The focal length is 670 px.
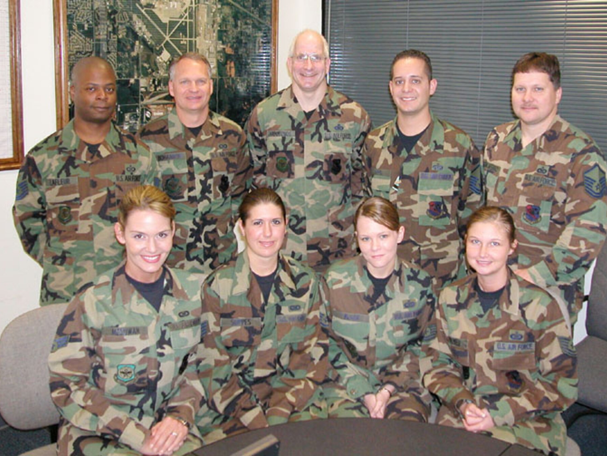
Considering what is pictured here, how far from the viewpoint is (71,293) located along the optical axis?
123 inches

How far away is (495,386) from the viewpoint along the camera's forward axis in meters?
2.55

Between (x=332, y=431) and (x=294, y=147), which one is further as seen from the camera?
(x=294, y=147)

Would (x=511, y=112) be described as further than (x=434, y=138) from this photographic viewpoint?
Yes

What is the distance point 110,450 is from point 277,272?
934mm

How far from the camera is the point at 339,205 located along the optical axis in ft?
11.9

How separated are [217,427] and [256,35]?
2.96 m

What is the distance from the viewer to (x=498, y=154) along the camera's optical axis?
126 inches

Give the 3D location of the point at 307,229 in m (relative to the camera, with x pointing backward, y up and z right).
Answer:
(-3.60, -0.01, 0.02)

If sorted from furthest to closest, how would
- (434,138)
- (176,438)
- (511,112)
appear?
(511,112) > (434,138) > (176,438)

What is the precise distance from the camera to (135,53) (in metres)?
3.67

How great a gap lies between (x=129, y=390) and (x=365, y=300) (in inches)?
38.7

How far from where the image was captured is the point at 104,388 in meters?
2.32

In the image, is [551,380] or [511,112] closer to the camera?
[551,380]

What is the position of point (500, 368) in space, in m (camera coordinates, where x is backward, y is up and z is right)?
(-2.55, -0.54, 0.75)

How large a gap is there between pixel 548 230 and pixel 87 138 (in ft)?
7.08

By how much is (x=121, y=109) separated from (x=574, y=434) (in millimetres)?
2959

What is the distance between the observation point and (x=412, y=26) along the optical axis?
4.46 m

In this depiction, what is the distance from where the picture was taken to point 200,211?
3512 millimetres

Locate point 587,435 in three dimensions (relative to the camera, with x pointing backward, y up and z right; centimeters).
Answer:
(-344, -107, 147)

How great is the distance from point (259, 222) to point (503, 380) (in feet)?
3.71

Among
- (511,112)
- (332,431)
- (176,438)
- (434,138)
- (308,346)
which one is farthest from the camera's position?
(511,112)

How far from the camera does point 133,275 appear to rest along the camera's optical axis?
7.97ft
